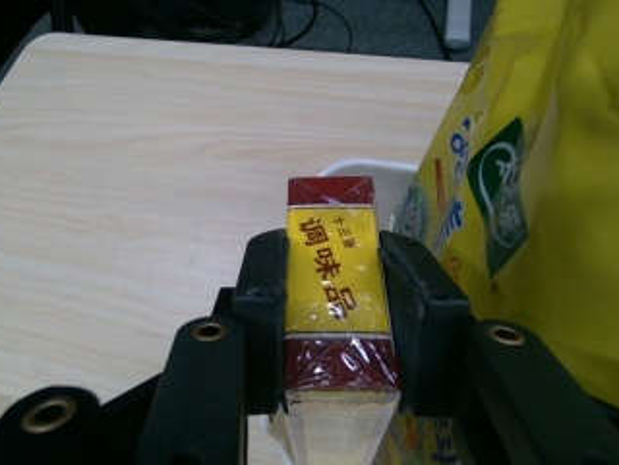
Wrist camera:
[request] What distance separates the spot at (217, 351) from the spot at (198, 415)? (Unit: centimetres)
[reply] 1.3cm
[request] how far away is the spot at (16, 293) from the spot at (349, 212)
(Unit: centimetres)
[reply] 27.1cm
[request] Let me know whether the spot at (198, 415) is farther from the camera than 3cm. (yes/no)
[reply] yes
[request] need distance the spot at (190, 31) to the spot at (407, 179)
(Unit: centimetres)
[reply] 127.6cm
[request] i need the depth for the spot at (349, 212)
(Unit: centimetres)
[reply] 11.2cm
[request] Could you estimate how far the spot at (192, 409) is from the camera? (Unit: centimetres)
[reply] 5.2cm
